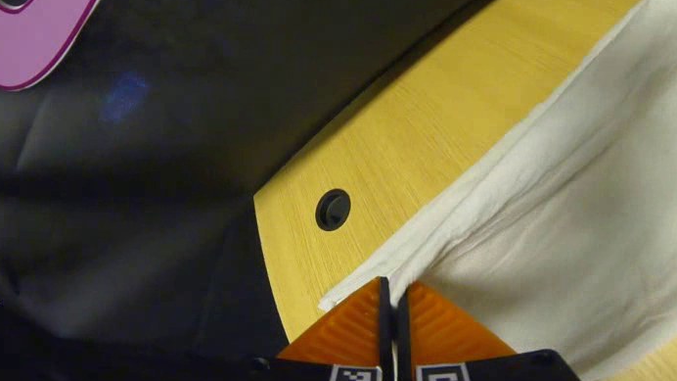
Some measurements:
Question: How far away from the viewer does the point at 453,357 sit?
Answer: Around 0.080 metres

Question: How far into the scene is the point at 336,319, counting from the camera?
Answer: Around 0.110 metres

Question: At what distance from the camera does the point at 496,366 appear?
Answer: Around 0.064 metres

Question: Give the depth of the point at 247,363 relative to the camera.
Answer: Around 0.075 metres

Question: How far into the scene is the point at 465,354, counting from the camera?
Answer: Around 0.081 metres

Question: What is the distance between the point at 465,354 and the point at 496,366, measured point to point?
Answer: Around 0.018 metres

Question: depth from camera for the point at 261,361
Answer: Around 0.076 metres

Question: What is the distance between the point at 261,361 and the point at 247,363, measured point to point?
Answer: Around 0.004 metres

